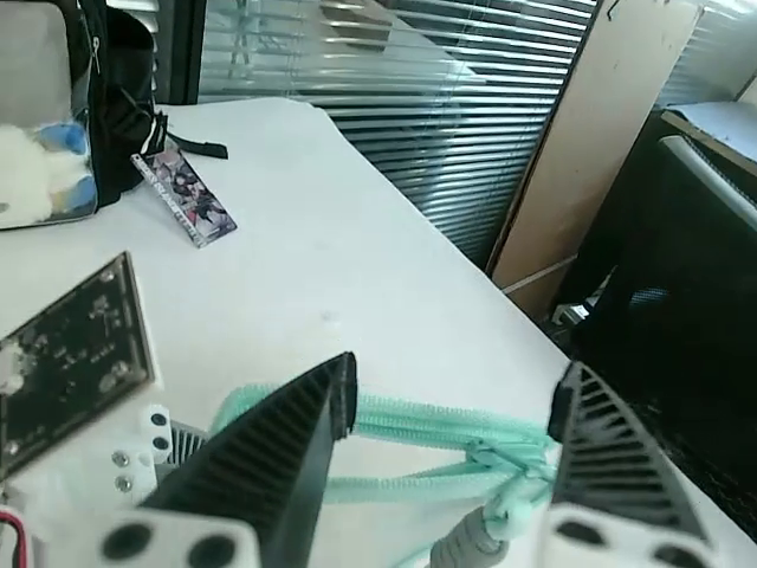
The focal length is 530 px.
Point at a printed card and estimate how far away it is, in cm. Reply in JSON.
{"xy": [183, 195], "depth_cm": 49.9}
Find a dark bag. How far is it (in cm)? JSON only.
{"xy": [120, 96], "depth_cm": 44.3}
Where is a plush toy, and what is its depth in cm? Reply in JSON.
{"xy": [36, 166], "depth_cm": 41.1}
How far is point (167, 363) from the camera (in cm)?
39.5
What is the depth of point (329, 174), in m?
0.651
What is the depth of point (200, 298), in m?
0.449
